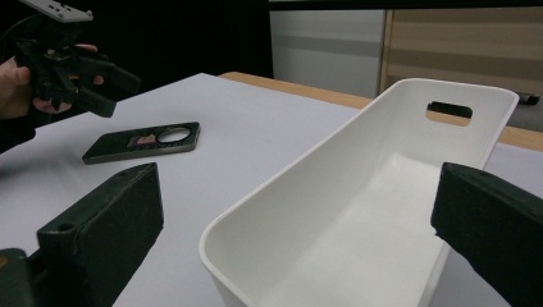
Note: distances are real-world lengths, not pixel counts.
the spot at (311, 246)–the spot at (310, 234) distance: 0.011 metres
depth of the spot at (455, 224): 0.083 metres
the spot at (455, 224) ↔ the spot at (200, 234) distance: 0.225 metres
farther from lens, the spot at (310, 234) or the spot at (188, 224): the spot at (188, 224)
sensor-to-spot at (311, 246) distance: 0.230 metres
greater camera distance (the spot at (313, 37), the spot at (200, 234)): the spot at (313, 37)
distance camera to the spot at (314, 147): 0.194 metres
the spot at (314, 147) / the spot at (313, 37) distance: 1.692 metres
